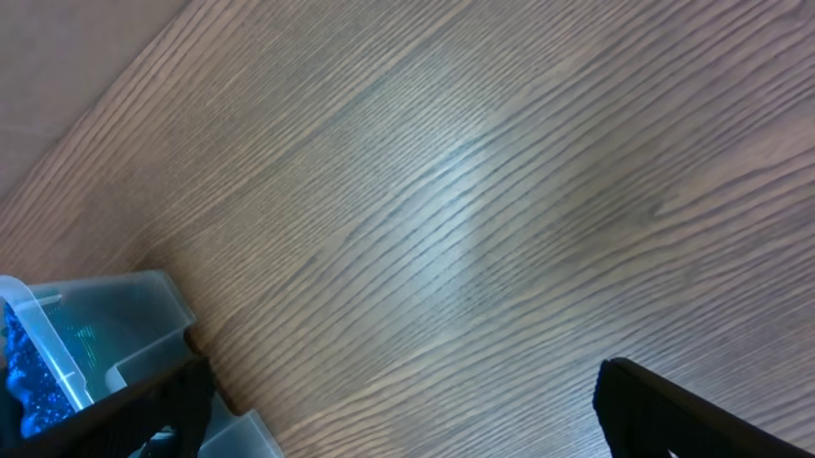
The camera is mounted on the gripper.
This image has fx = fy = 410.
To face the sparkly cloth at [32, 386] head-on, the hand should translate 27.6 centimeters left and 16.2 centimeters down.
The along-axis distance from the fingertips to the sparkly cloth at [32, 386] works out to 15.3 centimeters.
